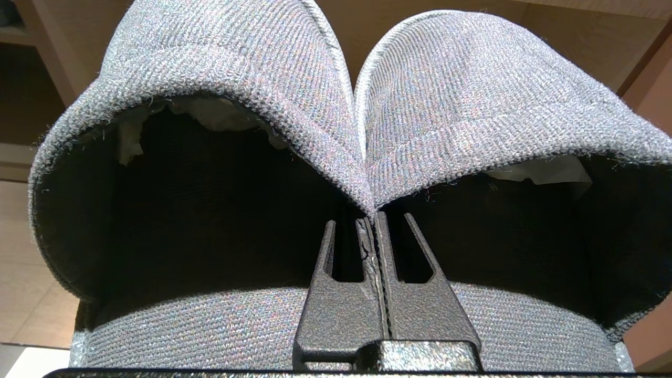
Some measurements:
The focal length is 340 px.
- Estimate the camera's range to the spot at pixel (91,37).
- 0.776 metres
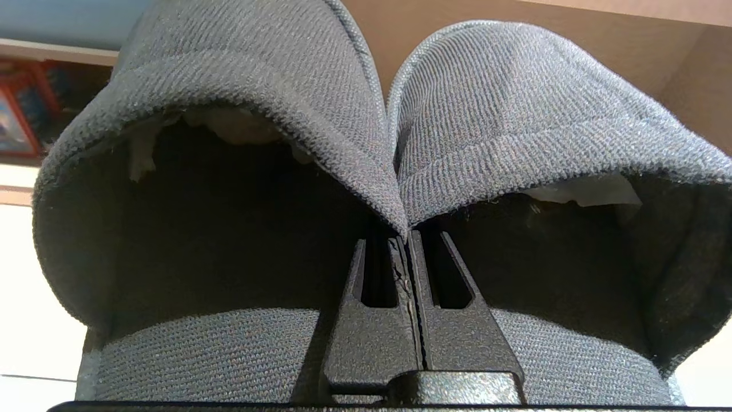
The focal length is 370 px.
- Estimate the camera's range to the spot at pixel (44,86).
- 0.931 metres
